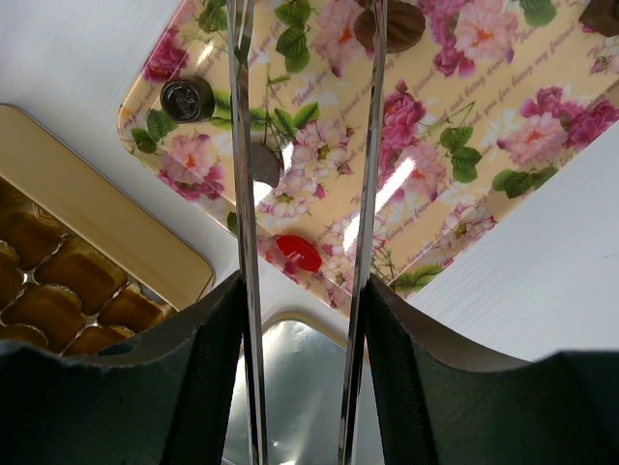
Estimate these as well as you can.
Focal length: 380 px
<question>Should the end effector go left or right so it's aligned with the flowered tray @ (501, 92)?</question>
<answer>right</answer>
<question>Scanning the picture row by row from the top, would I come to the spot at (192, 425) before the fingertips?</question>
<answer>No.</answer>
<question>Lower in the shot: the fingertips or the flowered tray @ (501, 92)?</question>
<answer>The fingertips.</answer>
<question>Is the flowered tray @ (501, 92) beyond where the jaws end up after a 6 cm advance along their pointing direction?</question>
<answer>Yes.</answer>
